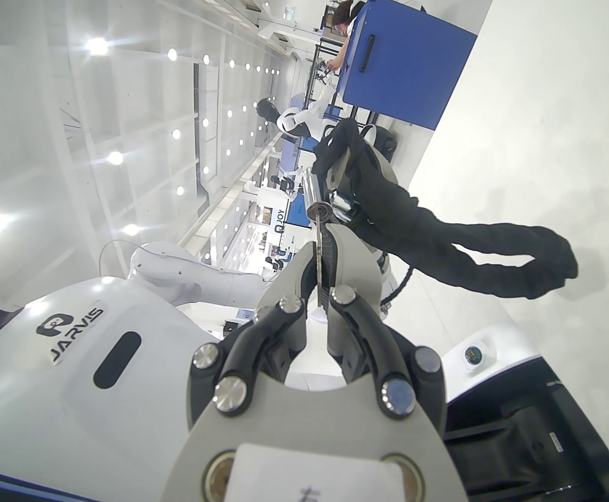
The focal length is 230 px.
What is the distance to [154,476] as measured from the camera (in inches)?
8.35

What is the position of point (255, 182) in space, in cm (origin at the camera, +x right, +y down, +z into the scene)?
(-142.4, -159.2, 601.7)

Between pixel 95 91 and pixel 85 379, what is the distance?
4170mm

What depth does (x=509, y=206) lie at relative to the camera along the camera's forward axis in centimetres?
34.1

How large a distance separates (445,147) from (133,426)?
2.391 feet

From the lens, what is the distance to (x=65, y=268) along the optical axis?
280.3 centimetres

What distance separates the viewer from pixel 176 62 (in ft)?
12.232

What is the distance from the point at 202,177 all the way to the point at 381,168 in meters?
5.760

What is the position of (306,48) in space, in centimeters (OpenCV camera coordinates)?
(-10.2, -482.6, 549.7)

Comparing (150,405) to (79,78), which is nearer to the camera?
(150,405)

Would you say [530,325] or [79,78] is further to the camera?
[79,78]

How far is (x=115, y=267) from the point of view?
3394 mm

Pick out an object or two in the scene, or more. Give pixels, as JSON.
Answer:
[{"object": "lock", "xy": [320, 209]}]

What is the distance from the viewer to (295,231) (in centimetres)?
474.1

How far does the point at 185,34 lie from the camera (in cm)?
372.0

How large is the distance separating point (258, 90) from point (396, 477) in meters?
7.364

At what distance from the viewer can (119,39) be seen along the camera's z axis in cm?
277.5
